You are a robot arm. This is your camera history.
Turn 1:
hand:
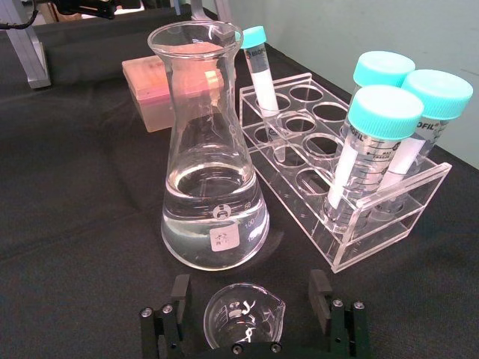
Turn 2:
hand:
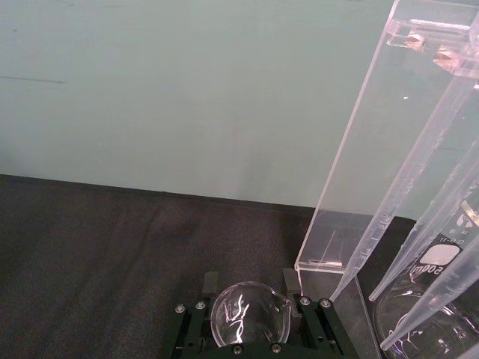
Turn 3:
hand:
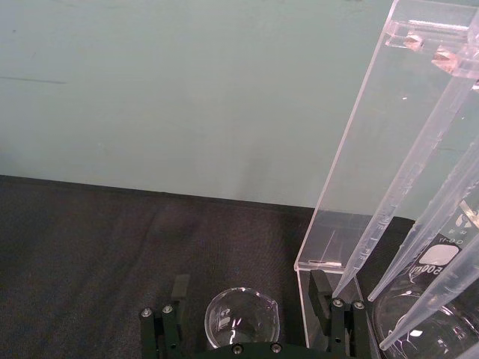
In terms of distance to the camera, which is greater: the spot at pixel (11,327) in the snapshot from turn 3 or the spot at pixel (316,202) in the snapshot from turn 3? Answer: the spot at pixel (316,202) in the snapshot from turn 3
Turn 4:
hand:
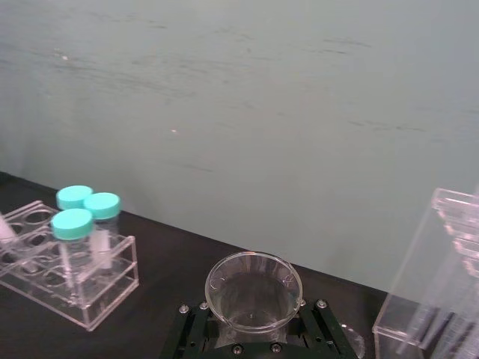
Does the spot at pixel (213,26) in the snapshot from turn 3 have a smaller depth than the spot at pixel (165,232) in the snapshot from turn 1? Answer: no
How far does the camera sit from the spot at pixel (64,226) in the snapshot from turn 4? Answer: around 26.3 centimeters
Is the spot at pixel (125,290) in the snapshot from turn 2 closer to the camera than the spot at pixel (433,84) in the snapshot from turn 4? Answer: yes
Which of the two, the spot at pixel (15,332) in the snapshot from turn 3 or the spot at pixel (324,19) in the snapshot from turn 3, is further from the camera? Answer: the spot at pixel (324,19) in the snapshot from turn 3
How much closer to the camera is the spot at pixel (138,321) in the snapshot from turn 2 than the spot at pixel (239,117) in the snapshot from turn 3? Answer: 35.2 centimeters
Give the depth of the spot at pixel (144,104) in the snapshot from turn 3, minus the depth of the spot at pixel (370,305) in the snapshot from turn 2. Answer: 30.7 centimeters
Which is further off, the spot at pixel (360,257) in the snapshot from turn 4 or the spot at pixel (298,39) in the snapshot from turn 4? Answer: the spot at pixel (360,257) in the snapshot from turn 4
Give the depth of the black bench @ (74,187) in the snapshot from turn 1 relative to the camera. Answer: around 27.9 centimeters
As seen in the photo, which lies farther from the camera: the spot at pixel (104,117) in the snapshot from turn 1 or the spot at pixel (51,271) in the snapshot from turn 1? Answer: the spot at pixel (104,117) in the snapshot from turn 1
